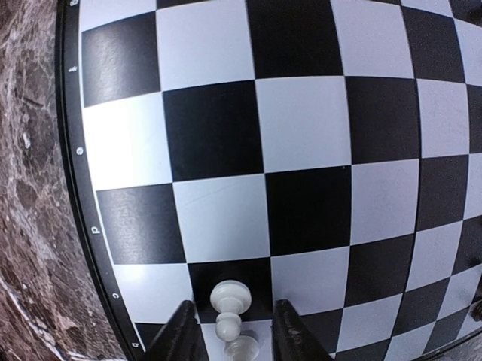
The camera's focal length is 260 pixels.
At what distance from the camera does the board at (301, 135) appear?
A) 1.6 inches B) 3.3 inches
B
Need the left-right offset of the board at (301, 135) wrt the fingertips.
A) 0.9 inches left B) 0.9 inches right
B
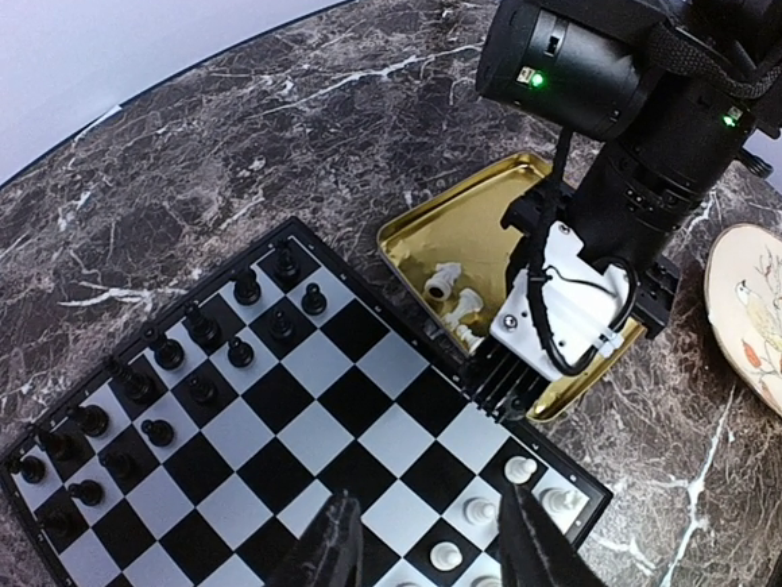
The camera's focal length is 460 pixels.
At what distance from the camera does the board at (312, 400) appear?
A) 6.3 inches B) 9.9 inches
B
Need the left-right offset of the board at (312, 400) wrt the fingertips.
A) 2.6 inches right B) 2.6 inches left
B
